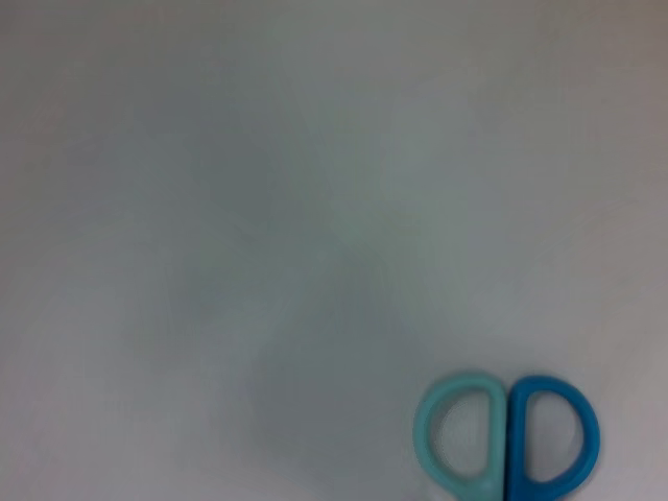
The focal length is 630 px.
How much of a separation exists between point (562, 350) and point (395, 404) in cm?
5.1

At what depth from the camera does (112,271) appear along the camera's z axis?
0.624ft

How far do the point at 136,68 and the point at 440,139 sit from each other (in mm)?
95

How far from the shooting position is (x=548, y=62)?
189mm

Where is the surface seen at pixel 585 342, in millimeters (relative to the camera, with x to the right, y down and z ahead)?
(70, 26, 184)

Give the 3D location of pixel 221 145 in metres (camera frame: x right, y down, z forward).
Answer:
(-0.036, -0.032, 0.191)

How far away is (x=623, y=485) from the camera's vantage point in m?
0.181

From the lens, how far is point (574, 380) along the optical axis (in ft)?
0.601

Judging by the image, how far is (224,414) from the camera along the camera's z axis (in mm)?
186

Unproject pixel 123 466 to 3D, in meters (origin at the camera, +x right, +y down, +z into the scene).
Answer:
(-0.064, 0.063, 0.186)

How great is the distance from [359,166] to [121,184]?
7.2 centimetres

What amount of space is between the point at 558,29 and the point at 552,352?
0.313ft

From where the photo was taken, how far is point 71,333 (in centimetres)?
18.9

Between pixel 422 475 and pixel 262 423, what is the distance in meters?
0.048

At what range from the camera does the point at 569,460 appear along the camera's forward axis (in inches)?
7.08

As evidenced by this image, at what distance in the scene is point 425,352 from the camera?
18.5 centimetres

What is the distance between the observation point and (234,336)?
0.616 feet
